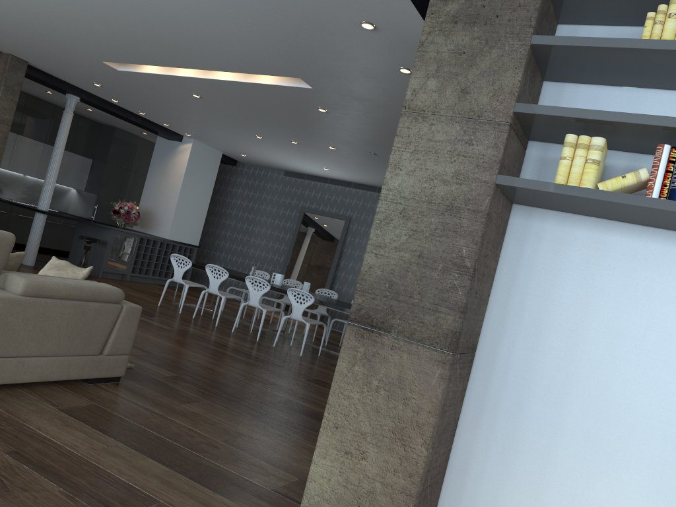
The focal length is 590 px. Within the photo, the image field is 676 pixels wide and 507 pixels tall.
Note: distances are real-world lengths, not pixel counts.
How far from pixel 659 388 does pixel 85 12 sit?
5.69 metres

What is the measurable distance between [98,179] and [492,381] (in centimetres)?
1179

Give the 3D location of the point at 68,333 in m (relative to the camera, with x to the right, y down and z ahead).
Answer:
(-1.77, 0.52, 3.86)

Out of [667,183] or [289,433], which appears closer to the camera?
[667,183]

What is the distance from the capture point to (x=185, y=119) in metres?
9.82

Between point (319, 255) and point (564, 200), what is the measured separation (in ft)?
31.6

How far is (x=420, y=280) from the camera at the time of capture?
256 centimetres

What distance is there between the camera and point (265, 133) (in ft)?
30.2

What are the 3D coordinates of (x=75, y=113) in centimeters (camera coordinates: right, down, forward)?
(-550, -294, 1227)

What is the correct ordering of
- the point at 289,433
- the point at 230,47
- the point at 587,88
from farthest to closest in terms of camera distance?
the point at 230,47, the point at 289,433, the point at 587,88

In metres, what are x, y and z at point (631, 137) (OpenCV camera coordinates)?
(1.22, -0.48, 2.43)

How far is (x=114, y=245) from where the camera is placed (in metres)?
10.6

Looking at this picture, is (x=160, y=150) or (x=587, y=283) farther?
(x=160, y=150)

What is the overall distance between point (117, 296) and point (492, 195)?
2832mm

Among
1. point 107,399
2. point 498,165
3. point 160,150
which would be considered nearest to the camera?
point 498,165

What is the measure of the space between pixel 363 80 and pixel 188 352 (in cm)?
324

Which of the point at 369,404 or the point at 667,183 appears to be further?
the point at 369,404

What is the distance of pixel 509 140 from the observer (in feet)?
8.27

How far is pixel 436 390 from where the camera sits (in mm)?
2462

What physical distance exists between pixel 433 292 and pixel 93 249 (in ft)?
30.8

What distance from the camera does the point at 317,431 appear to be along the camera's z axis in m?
4.41

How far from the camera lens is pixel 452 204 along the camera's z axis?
254 centimetres

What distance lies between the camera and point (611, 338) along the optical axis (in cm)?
256
